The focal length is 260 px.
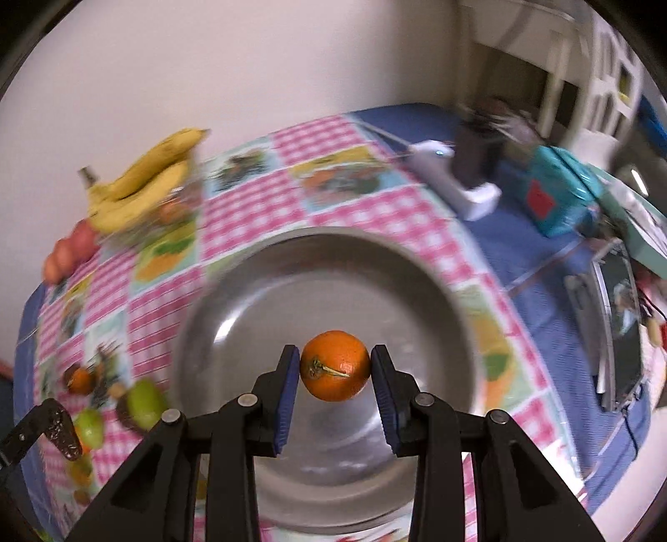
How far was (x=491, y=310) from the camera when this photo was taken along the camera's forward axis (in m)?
0.19

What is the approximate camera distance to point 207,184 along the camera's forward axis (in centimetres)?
33.3

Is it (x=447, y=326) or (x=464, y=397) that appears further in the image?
(x=447, y=326)

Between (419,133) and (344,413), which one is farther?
(419,133)

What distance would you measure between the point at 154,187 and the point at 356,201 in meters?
0.26

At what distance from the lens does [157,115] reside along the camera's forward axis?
0.871ft

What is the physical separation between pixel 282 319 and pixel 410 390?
0.15 meters

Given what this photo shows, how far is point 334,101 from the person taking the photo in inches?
14.06

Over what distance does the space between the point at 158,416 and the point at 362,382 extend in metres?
0.18

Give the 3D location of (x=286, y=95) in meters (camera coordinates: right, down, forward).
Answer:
(-0.074, -0.310, 0.326)

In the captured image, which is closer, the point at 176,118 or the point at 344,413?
the point at 344,413

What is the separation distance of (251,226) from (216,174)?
16.6cm

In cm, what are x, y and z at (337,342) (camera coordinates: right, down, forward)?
(0.2, 2.5, 11.3)

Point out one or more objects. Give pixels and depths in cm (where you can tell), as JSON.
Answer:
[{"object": "teal box", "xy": [559, 200]}, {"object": "dark fruit", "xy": [63, 434]}, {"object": "steel bowl", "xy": [259, 292], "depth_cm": 21.8}, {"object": "white charger", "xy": [445, 179], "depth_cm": 23.7}]

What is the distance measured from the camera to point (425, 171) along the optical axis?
0.860 feet

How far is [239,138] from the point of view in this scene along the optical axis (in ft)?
1.18

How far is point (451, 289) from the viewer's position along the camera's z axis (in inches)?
6.74

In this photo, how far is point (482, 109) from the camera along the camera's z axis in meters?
0.34
